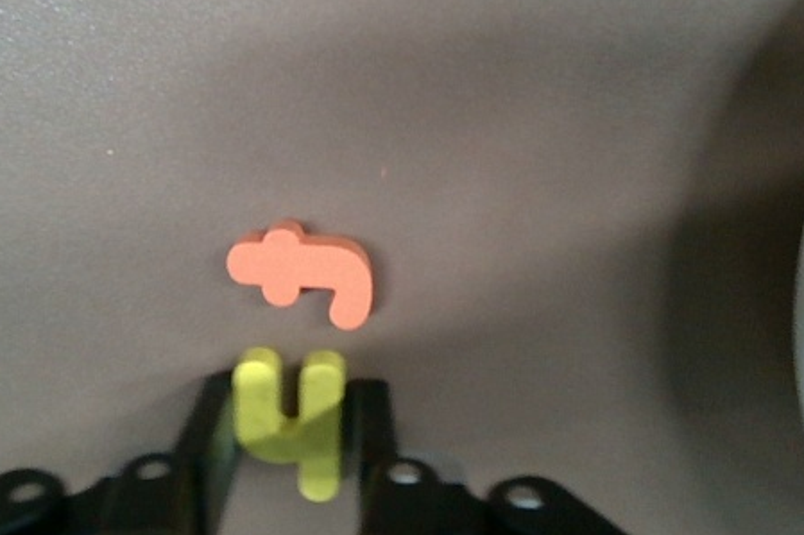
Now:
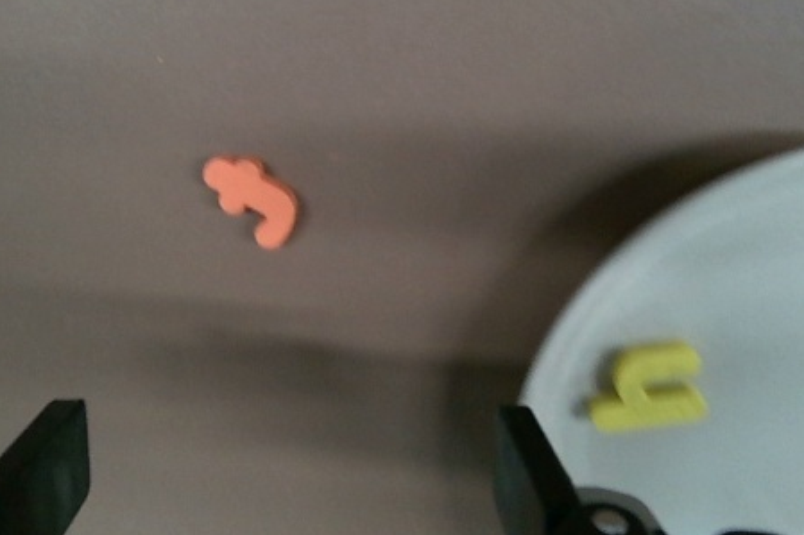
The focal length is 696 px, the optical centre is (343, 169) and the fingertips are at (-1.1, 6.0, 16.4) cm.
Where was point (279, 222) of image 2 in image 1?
[355, 288]
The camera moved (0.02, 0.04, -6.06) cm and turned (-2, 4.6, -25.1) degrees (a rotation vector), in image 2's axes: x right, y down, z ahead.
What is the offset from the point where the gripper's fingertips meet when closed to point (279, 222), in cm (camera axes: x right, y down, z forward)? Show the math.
In image 1: (355, 288)
Lens distortion: small
With the camera's turn undone = (355, 288) rotated by (2, -4.6, 25.1) degrees = (254, 246)
Shift in x = 254 − 279 = -25 px
Pixels from centre = 254 − 343 = -89 px
Depth = (focal length × move right − pixels from centre × move ahead) / shift = (696 × 0.02 − (-89) × (-6.06)) / (-25) = (13.92 − 539.34) / (-25) = -525.42 / (-25) = 21.0 cm
Right of the camera = (x − centre x) × depth / focal length = (279 − 343) × 21.0 / 696 = -1.9 cm
Down from the camera = (y − centre y) × depth / focal length = (222 − 169) × 21.0 / 696 = 1.6 cm
From the fingertips = (right, down, depth) − fingertips = (-1.9, 1.6, 21.0) − (-1.1, 6.0, 16.4) = (-0.8, -4.4, 4.6) cm
Would the fingertips close on that exact spot? no
